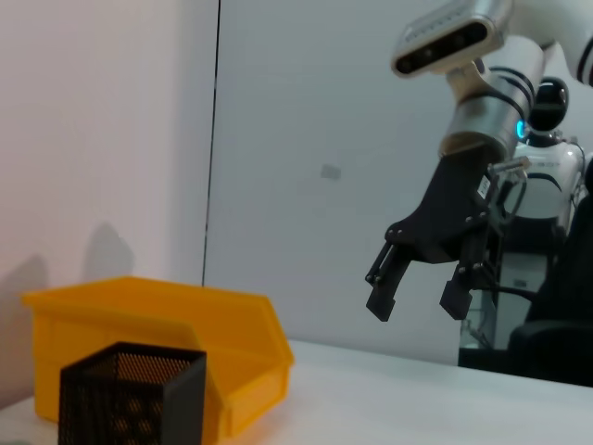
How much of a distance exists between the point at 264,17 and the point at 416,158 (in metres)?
0.309

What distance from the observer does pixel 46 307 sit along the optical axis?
49.7 cm

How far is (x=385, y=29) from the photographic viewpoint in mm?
794

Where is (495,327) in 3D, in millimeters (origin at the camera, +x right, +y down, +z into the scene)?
(834, 419, 2317)

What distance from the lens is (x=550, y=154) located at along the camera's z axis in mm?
2127

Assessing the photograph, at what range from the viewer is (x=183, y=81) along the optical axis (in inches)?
31.44

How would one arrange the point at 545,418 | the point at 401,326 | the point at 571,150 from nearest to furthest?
1. the point at 545,418
2. the point at 401,326
3. the point at 571,150

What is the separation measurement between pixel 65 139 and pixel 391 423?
45.0cm

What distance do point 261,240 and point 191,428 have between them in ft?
1.610

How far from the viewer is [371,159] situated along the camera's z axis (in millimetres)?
808

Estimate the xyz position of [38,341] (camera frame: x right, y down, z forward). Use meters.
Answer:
(-0.225, 0.105, 0.510)

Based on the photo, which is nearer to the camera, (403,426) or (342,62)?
(403,426)

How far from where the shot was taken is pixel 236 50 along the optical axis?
859 mm

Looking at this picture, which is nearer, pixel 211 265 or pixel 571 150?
pixel 211 265

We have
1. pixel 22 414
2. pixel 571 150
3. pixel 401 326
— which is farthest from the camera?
pixel 571 150

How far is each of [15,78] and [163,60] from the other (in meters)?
0.242

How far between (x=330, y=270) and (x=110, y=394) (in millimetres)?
516

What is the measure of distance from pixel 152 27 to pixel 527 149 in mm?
1788

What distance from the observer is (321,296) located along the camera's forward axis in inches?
33.00

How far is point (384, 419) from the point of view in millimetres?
577

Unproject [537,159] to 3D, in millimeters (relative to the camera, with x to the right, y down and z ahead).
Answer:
(928, -244, 2136)

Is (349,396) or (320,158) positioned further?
(320,158)

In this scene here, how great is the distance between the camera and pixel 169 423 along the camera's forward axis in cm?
34.8
